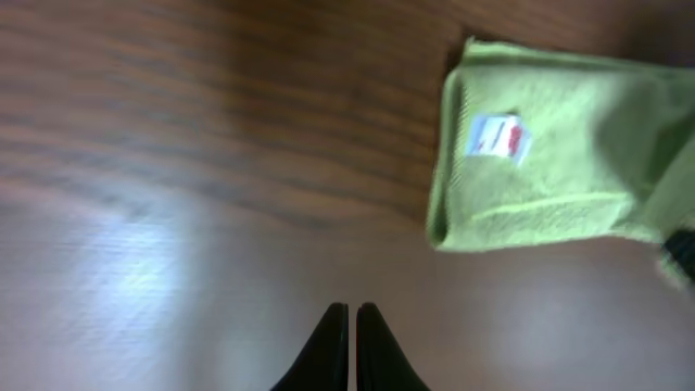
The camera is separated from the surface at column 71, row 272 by 15.5 centimeters.
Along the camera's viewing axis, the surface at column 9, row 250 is 14.5 centimeters out.
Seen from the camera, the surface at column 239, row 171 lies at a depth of 16.5 centimeters.
